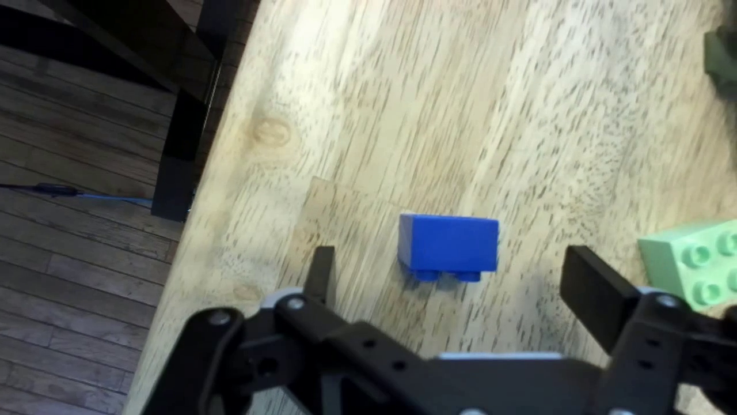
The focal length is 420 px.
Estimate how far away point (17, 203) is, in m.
1.053
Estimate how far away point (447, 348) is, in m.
0.183
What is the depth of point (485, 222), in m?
0.152
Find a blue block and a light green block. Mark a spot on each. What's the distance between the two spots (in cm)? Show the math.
Blue block: at (454, 245), depth ~ 15.1 cm
Light green block: at (699, 261), depth ~ 16.7 cm
Difference in the image plane ~ 10.1 cm
Depth difference = 16.7 - 15.1 = 1.6 cm
Distance = sqrt(difference in the image plane**2 + depth difference**2) = sqrt(10.1**2 + 1.6**2) = 10.2 cm
